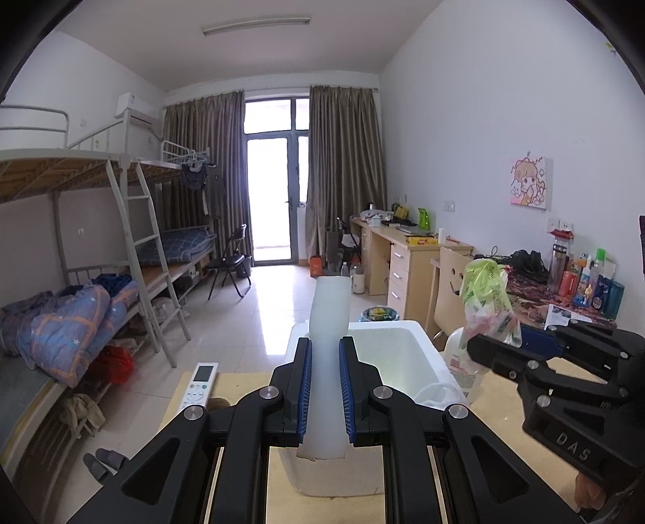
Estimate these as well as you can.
Q1. distance camera the spot at pixel column 138, row 192
(Unit: metres) Tell me briefly.
A1. 2.43 meters, roughly.

Q2. distance camera the spot at pixel column 393, row 228
(Unit: metres) Tell me briefly.
A2. 2.32 meters, roughly.

Q3. distance camera the spot at pixel column 440, row 323
(Unit: metres) Tell me briefly.
A3. 1.17 meters, roughly.

Q4. distance camera the spot at pixel column 270, row 185
(Unit: metres) Tell me briefly.
A4. 3.37 meters, roughly.

Q5. distance camera the spot at pixel column 418, row 99
(Unit: metres) Tell me briefly.
A5. 1.96 meters, roughly.

Q6. distance camera the spot at pixel column 352, row 206
(Unit: metres) Tell me briefly.
A6. 3.38 meters, roughly.

Q7. Could you tell me how far apart the spot at pixel column 418, row 99 and the spot at pixel column 393, row 228 really are, in metres? Tell me briefly.
A7. approx 1.49 meters

Q8. What distance is the spot at pixel column 356, row 257 from the camera at, in metres? Tell me briefly.
A8. The spot at pixel column 356, row 257 sits about 2.89 meters away.

